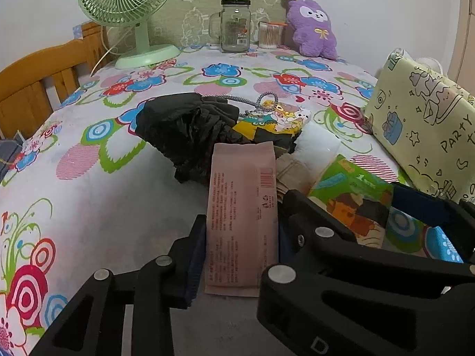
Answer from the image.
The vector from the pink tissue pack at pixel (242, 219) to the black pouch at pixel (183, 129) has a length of 2.6 inches.
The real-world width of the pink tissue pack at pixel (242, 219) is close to 1.5 inches.
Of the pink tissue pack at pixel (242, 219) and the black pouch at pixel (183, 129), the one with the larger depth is the black pouch.
